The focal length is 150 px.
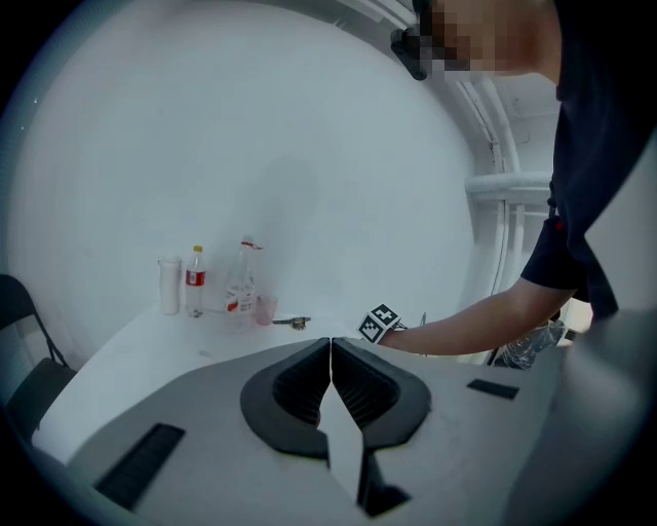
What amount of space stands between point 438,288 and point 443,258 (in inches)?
10.08

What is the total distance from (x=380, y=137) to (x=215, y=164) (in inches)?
30.76

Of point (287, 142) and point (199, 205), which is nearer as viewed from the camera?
point (199, 205)

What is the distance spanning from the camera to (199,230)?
0.423m

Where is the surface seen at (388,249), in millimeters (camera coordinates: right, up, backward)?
(316, 70, -801)

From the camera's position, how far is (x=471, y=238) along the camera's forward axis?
138.3 centimetres

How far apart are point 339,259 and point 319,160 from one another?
0.424m

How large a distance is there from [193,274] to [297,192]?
464mm

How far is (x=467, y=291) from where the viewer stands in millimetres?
1427

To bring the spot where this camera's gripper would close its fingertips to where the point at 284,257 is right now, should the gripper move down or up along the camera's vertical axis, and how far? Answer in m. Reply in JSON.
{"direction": "up", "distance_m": 0.072}

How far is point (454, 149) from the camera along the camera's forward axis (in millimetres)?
1025

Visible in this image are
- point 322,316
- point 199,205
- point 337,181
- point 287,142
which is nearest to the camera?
point 199,205

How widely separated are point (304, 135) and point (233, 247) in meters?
0.513

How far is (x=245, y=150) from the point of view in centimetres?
43.7

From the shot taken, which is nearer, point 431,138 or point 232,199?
point 232,199

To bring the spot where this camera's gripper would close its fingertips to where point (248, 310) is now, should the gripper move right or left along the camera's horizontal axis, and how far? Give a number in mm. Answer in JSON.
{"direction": "left", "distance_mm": 270}

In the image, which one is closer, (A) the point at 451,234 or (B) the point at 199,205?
(B) the point at 199,205

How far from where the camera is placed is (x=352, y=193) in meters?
0.653

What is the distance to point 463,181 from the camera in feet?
3.765

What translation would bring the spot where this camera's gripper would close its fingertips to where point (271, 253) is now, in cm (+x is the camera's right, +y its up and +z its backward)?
(-22.2, 8.6, -43.7)

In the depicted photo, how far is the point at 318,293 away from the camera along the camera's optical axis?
0.662 metres

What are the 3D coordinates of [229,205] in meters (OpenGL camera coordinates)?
(-0.339, 0.190, -0.454)

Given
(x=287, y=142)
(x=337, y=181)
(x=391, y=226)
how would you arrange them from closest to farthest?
(x=287, y=142) → (x=337, y=181) → (x=391, y=226)

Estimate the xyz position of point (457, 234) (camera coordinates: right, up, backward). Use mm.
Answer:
(1169, 252, -1177)

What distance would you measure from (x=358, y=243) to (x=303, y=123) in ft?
1.890

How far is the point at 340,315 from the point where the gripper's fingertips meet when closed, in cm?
66.3

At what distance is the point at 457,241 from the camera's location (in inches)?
47.08
